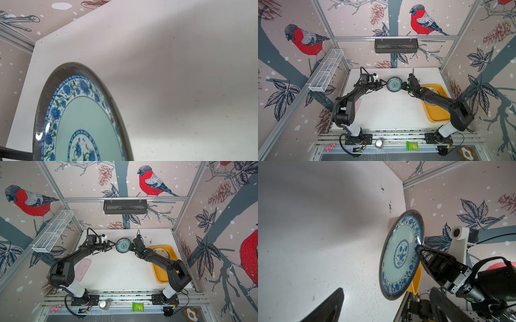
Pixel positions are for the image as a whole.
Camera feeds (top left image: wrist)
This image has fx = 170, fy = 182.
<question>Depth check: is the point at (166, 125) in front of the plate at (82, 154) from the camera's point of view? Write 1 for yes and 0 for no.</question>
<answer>0</answer>
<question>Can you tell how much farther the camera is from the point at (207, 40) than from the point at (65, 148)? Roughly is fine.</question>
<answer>approximately 0.11 m</answer>
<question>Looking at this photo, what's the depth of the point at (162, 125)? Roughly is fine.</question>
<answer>approximately 0.27 m</answer>
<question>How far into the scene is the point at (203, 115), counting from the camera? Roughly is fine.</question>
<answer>approximately 0.23 m</answer>
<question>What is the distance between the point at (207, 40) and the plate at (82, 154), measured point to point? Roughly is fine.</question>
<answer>approximately 0.24 m</answer>
